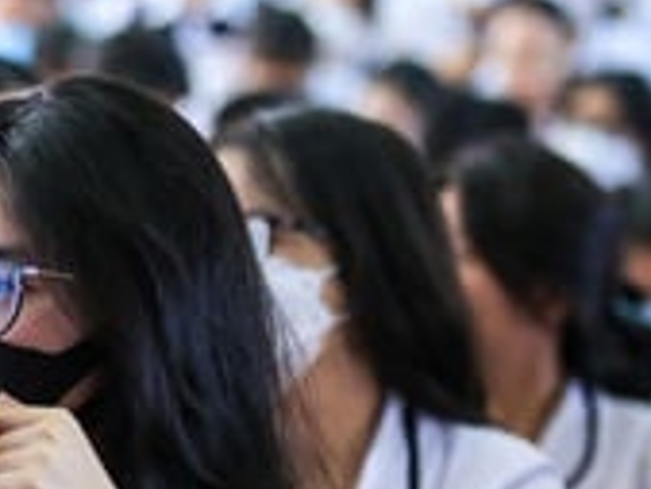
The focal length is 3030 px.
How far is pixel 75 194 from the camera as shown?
2.21 meters

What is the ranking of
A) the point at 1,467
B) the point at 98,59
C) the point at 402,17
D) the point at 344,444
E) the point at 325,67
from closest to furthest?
the point at 1,467
the point at 344,444
the point at 98,59
the point at 325,67
the point at 402,17

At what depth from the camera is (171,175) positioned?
224cm

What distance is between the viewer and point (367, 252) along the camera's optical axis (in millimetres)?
3199

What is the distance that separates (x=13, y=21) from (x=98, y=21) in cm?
240

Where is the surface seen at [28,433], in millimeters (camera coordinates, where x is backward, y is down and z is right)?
(-2099, 131, -205)

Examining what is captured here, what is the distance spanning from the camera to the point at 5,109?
88.9 inches

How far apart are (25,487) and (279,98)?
2293 mm

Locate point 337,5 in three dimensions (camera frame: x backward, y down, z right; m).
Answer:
(-10.38, -0.81, 0.04)

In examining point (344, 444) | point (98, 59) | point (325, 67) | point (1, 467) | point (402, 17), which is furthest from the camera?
point (402, 17)

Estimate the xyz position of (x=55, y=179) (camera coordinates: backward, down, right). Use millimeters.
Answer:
(-2212, -48, -197)

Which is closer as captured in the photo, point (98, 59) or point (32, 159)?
point (32, 159)

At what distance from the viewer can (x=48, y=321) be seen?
2206 mm

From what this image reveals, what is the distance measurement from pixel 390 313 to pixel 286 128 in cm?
24

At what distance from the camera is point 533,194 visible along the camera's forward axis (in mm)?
3719

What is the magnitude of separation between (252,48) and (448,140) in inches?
65.2

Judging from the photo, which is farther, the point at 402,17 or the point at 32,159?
the point at 402,17

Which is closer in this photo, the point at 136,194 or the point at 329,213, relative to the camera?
the point at 136,194

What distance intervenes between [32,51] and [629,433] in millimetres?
4607

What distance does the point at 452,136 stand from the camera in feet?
18.9

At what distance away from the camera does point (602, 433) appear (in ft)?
11.9

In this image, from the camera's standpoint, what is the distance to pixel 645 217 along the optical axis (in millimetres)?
4649

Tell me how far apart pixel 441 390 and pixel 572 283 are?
52cm
